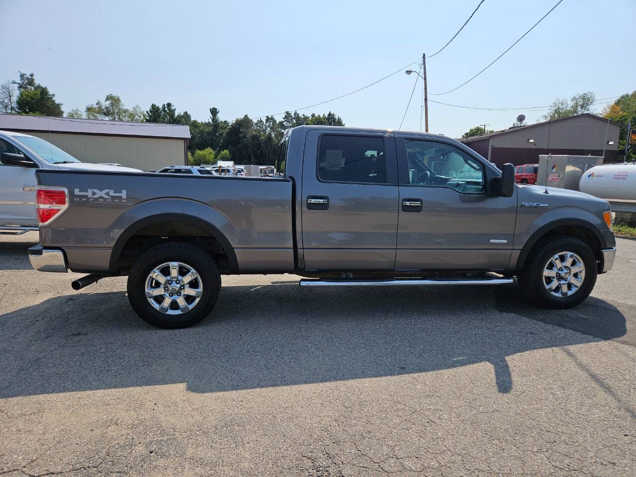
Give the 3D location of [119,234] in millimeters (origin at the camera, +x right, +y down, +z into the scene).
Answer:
(-1943, -41, 4105)

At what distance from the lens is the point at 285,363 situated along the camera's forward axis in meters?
3.58

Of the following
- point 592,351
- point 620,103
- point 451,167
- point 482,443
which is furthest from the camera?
point 620,103

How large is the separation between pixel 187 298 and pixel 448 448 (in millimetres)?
2888

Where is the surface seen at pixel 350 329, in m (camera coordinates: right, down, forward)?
(0.34, 0.95, 4.35)

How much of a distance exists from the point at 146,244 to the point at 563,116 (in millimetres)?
90365

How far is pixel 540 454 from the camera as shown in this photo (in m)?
2.45

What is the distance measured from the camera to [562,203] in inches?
192

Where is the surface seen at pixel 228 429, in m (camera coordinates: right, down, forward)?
(-0.57, 1.21, 2.66)

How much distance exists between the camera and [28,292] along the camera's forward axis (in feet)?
18.0

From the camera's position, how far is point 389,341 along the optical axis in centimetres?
405

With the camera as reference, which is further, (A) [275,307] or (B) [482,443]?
(A) [275,307]

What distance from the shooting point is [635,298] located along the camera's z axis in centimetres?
558

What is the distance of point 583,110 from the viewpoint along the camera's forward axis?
79.8 m

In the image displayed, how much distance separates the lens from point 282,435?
2604 millimetres

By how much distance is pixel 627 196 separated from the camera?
13344 millimetres

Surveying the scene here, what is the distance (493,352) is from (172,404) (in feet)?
9.08

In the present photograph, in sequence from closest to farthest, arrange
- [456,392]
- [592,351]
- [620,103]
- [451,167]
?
[456,392], [592,351], [451,167], [620,103]

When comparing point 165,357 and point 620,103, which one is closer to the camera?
point 165,357

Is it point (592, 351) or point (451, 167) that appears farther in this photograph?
point (451, 167)

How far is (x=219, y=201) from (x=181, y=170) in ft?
52.4

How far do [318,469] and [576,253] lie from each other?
4121 mm

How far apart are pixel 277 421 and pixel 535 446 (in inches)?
62.8
